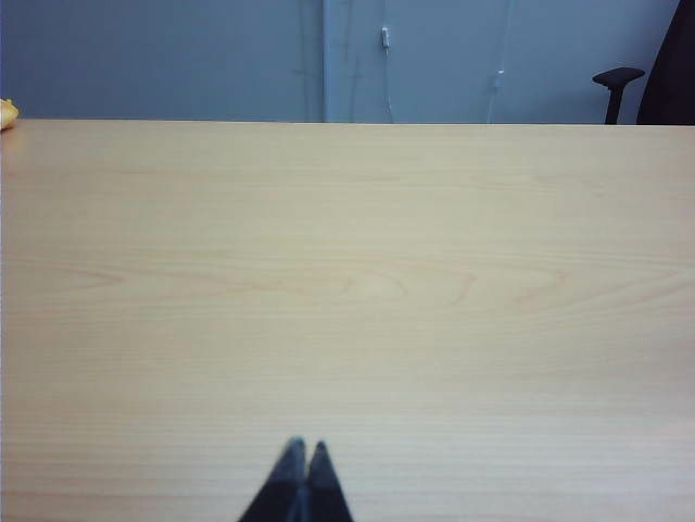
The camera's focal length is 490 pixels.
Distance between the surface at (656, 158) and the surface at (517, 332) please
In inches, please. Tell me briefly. Close to 16.1 inches.
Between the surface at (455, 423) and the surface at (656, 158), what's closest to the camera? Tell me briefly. The surface at (455, 423) is closest.
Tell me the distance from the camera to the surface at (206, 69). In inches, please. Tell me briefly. It's 68.4 inches away.
